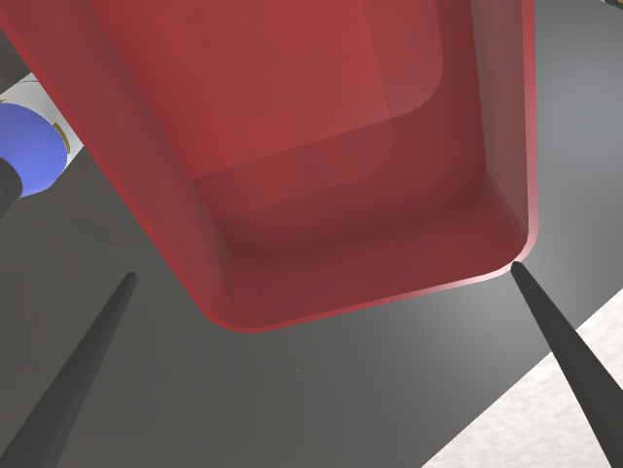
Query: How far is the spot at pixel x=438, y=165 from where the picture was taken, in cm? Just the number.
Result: 31.3
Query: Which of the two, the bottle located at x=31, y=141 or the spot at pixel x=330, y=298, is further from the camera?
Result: spot at pixel x=330, y=298
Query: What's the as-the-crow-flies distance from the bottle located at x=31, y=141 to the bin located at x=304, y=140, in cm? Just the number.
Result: 15.5
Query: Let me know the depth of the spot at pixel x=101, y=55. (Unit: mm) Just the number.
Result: 245
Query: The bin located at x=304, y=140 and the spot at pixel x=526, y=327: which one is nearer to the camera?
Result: bin located at x=304, y=140
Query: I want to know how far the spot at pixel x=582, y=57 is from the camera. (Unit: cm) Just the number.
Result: 27.2
